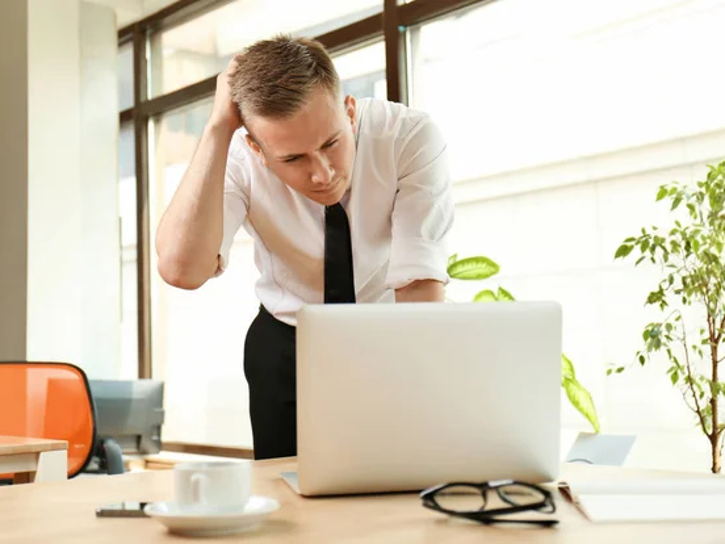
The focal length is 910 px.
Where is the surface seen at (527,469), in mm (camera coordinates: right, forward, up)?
(188, 1042, -225)

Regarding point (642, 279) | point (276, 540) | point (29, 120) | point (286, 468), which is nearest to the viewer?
point (276, 540)

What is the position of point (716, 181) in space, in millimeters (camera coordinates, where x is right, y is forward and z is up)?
(1078, 2793, 274)

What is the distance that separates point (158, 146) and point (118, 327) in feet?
3.65

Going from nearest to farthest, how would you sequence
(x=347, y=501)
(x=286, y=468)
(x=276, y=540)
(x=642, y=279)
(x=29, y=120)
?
(x=276, y=540) < (x=347, y=501) < (x=286, y=468) < (x=642, y=279) < (x=29, y=120)

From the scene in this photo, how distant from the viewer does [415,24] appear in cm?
402

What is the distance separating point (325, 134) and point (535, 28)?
95.5 inches

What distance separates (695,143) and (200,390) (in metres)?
3.07

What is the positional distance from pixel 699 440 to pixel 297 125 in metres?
2.28

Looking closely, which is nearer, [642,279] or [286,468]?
[286,468]

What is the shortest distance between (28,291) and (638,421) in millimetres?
3125

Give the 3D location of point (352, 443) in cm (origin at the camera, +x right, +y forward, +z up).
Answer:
(-1, 100, -19)

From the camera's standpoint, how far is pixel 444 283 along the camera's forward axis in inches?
66.6

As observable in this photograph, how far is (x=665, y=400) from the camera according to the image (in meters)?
3.25

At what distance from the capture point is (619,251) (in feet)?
9.45

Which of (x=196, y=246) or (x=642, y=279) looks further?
(x=642, y=279)

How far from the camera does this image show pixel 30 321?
4.76m

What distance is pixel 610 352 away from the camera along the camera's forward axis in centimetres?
342

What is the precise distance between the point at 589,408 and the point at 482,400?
2.25m

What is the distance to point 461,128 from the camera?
3885mm

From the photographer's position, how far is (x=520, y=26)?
12.1 feet

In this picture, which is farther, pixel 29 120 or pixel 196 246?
pixel 29 120

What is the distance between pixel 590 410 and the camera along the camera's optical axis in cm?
314
